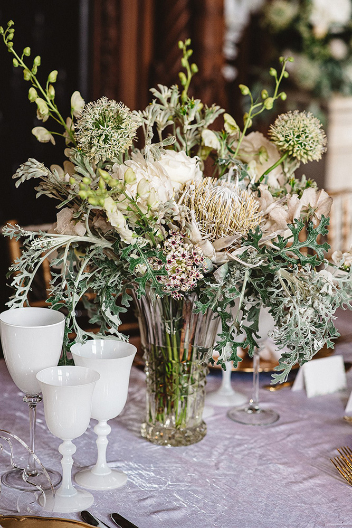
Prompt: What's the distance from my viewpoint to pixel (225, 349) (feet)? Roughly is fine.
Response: 4

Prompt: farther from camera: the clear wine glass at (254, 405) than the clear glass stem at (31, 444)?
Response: yes

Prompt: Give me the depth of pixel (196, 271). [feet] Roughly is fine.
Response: 4

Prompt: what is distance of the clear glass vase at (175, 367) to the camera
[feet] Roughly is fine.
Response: 4

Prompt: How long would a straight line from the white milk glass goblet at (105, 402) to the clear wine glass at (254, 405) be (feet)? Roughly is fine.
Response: 1

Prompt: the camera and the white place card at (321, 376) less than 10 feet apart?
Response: yes

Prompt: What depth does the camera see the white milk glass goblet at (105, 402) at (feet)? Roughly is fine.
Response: 4

